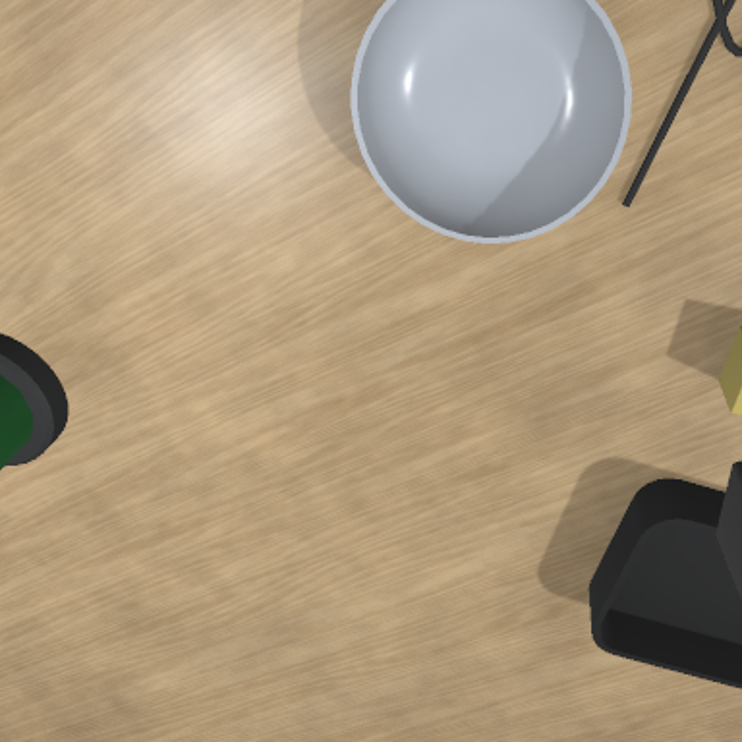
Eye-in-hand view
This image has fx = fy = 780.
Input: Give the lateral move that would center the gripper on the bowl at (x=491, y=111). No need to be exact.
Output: Right by 35 mm
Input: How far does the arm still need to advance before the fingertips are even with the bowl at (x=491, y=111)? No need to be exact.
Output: About 316 mm
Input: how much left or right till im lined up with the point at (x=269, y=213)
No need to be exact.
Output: Left by 81 mm
